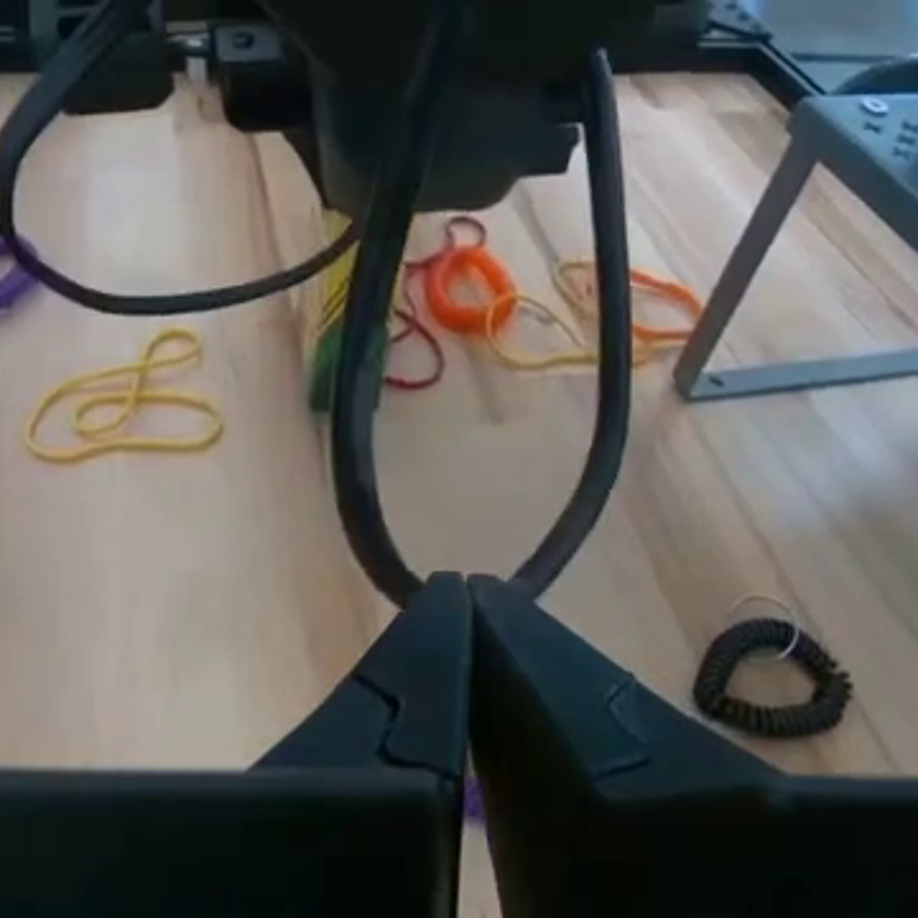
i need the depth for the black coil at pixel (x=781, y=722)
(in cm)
26.9 cm

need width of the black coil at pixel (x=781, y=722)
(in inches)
1.9 in

